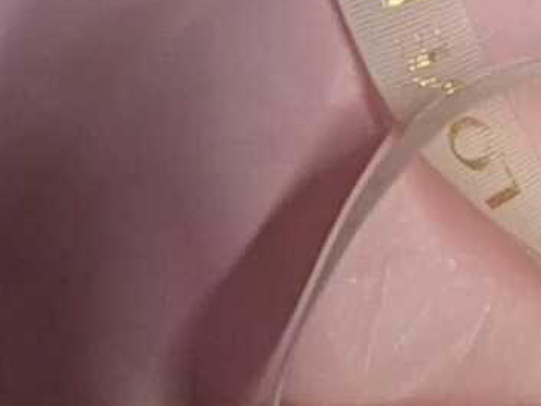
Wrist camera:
depth of point (342, 115)
Answer in a sentence.
The distance between the lens and point (342, 115) is 8.8cm.
What's the depth of point (272, 351) in this frame? Answer in a sentence.
From where the picture was taken, point (272, 351) is about 8.5cm away.
Estimate the distance between the camera and point (112, 221). Answer in a sentence.
The depth of point (112, 221) is 8.6cm.
Tell me the distance between the camera and point (265, 78). Answer in a sentence.
From where the picture was taken, point (265, 78) is about 8.8cm away.
how far away is point (367, 103) from the camera in this shot
Answer in a sentence.
Point (367, 103) lies at roughly 8.7cm from the camera.
How far is it from point (532, 368) over to point (265, 78)? Answer in a sentence.
A straight line from point (532, 368) to point (265, 78) would be 6.9cm long.
what depth is point (405, 31) at
Answer in a sentence.
From where the picture was taken, point (405, 31) is about 8.6cm away.
depth of point (532, 368)
Answer in a sentence.
In camera coordinates, point (532, 368) has a depth of 7.8cm.
